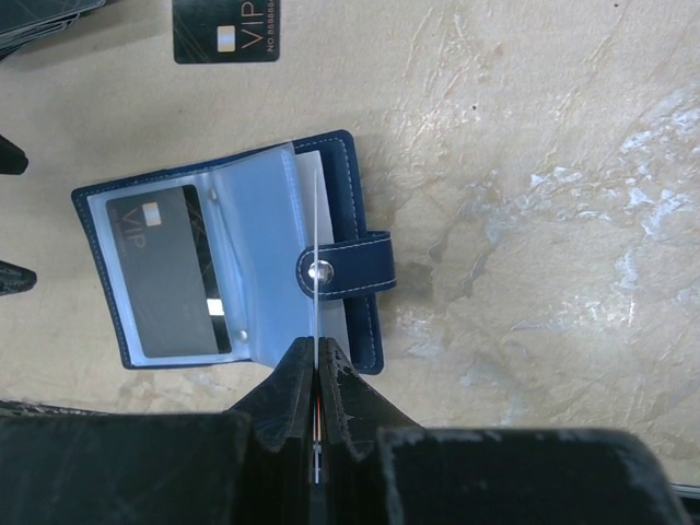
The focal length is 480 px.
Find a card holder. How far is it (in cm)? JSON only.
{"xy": [242, 191], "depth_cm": 21.1}
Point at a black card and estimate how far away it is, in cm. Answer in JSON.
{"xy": [226, 30], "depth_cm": 21.6}
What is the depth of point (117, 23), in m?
0.230
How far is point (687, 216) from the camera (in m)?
0.184
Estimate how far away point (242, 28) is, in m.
0.214
